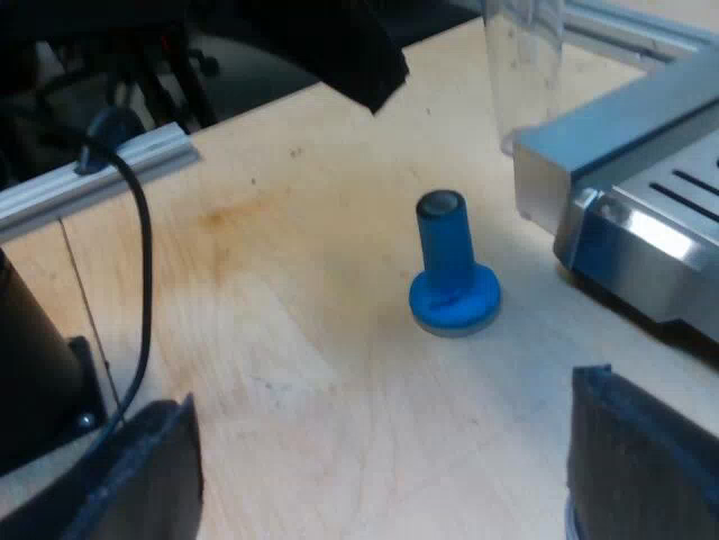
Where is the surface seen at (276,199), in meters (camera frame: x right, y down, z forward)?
(-0.068, -0.060, 0.503)

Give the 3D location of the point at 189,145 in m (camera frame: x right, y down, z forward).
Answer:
(-0.144, -0.109, 0.551)

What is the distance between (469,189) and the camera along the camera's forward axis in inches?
18.35

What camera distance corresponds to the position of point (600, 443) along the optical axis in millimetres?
98

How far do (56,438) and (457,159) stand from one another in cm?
31.5

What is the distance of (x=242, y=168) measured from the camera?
54.7 centimetres

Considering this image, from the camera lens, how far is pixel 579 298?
37.0 centimetres

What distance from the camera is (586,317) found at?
0.358 metres

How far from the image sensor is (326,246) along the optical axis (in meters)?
0.447

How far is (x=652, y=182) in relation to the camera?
34.0 cm

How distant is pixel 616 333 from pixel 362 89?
0.609 ft

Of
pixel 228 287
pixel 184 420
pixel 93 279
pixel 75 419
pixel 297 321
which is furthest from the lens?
pixel 93 279

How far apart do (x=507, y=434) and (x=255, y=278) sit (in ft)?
0.641

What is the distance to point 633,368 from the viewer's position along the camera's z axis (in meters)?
0.329

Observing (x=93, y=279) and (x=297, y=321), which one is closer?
(x=297, y=321)

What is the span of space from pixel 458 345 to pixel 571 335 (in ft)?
0.186

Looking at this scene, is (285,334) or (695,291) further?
(285,334)
